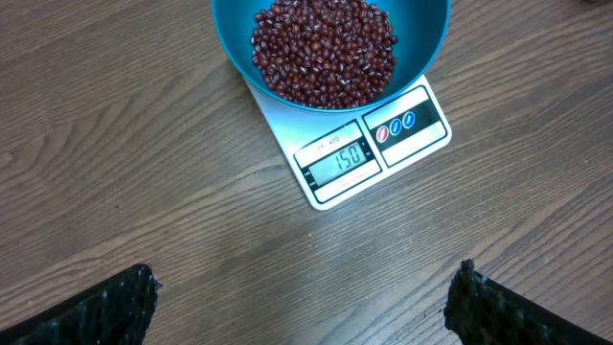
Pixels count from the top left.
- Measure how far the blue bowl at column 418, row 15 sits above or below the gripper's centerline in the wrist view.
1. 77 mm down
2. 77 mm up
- 2. 77 mm up
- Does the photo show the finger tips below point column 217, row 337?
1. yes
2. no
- 2. no
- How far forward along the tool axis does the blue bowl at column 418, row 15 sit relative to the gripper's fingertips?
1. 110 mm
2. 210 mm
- 2. 210 mm
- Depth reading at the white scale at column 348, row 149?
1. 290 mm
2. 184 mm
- 1. 290 mm
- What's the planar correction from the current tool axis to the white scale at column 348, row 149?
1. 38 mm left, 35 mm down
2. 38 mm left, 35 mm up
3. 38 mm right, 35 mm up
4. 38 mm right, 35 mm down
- 4. 38 mm right, 35 mm down
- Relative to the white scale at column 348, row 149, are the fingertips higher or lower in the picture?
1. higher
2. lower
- 2. lower
